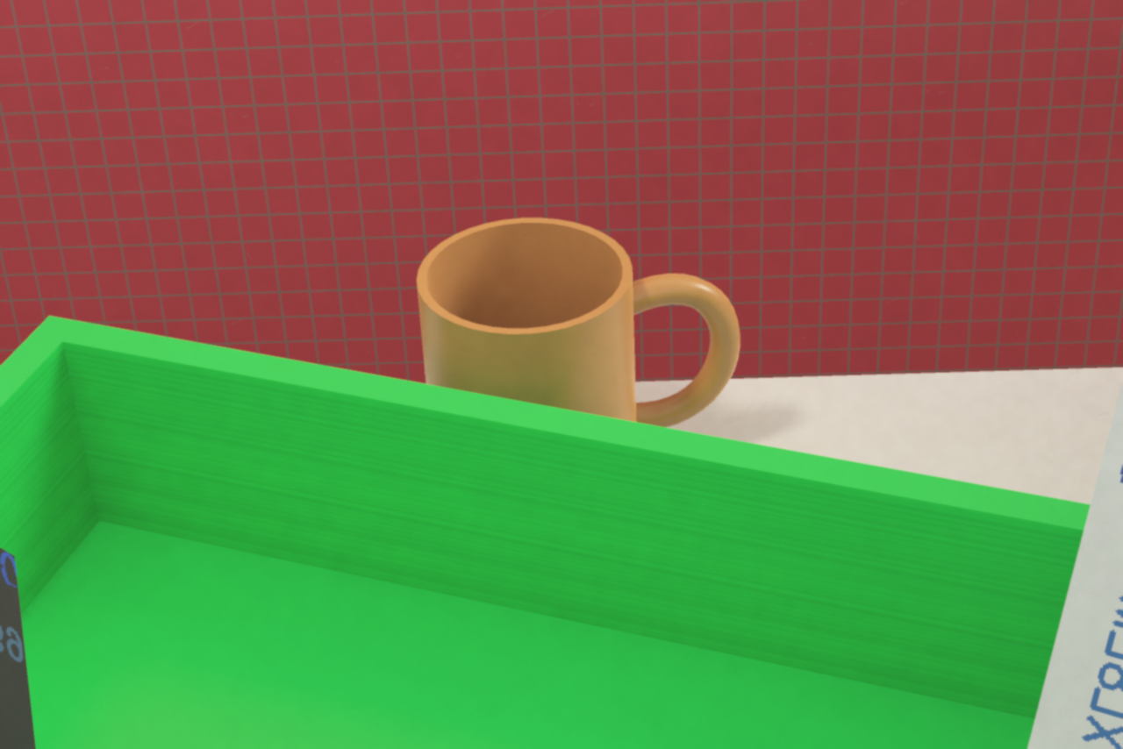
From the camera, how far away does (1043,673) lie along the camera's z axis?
0.637 m

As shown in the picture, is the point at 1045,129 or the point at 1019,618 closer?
the point at 1019,618

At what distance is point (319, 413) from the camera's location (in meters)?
0.679

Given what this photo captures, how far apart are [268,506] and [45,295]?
383mm

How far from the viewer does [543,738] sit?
0.649m

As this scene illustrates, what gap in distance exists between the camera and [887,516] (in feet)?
2.051

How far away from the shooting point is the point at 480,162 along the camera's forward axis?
1.011 m

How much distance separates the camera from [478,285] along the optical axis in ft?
2.427

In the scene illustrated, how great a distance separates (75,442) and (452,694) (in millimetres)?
153

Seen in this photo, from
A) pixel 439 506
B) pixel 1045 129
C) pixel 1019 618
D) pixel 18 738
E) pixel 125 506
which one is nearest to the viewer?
pixel 18 738

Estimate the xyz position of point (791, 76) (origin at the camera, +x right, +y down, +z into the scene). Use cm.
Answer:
(10.1, -13.1, 98.5)

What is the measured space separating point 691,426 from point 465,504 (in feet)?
0.407

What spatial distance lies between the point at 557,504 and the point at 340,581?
8.7cm

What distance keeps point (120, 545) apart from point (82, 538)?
1.3 cm

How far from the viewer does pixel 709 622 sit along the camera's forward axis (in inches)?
26.44

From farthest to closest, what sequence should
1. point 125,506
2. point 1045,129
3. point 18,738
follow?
point 1045,129 → point 125,506 → point 18,738

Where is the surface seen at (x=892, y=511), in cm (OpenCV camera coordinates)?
(9.2, 3.8, 62.4)

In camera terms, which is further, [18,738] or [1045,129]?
[1045,129]

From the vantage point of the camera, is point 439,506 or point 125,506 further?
point 125,506

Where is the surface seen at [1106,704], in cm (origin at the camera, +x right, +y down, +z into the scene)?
(9.2, 5.5, 37.5)

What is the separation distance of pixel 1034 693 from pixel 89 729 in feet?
0.906

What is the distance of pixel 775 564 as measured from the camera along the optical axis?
2.131 feet

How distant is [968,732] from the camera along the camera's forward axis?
2.114ft
